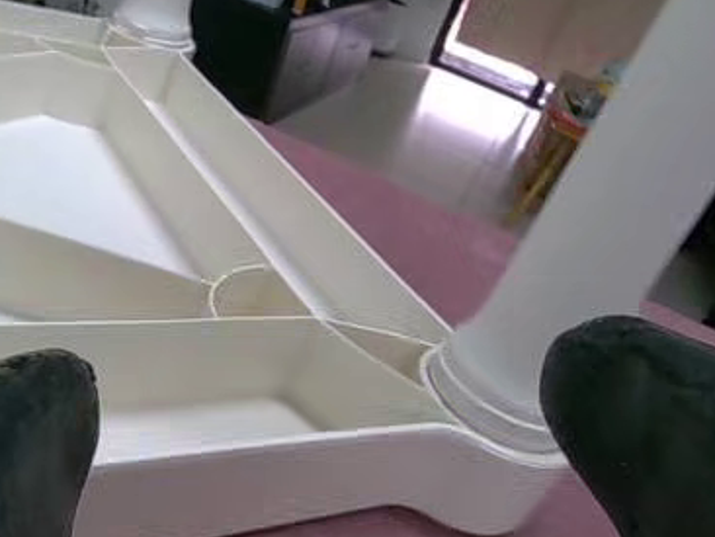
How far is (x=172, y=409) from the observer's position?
0.234 metres

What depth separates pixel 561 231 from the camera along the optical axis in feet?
0.744

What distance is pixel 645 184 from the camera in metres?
0.218

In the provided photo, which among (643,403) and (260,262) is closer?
(643,403)

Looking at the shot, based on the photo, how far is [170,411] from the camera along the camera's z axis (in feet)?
0.768

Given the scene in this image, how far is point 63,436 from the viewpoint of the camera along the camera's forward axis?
0.083 m

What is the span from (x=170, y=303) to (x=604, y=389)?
0.183m

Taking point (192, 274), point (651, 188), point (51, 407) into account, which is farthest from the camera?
point (192, 274)

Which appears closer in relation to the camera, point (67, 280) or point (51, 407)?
point (51, 407)

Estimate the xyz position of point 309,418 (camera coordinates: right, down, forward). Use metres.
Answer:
(-0.015, 0.049, 0.257)

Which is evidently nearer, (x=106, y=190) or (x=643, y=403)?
(x=643, y=403)

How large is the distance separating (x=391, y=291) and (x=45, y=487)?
21.4 centimetres

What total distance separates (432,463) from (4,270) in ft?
0.466

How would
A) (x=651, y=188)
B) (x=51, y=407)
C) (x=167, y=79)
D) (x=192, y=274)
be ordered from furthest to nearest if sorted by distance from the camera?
(x=167, y=79) → (x=192, y=274) → (x=651, y=188) → (x=51, y=407)

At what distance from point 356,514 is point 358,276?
9.0cm

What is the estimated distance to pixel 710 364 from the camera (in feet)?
0.265

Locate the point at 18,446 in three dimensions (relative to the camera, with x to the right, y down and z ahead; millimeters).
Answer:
(-31, 16, 69)

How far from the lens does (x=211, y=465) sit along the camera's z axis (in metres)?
0.177

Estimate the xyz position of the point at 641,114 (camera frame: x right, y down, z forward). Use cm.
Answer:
(7.2, -3.9, 21.2)

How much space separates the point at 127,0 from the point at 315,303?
9.21 inches

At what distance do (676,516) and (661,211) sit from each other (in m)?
0.155

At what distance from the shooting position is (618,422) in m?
0.089

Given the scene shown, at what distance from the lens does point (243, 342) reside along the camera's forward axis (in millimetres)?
236
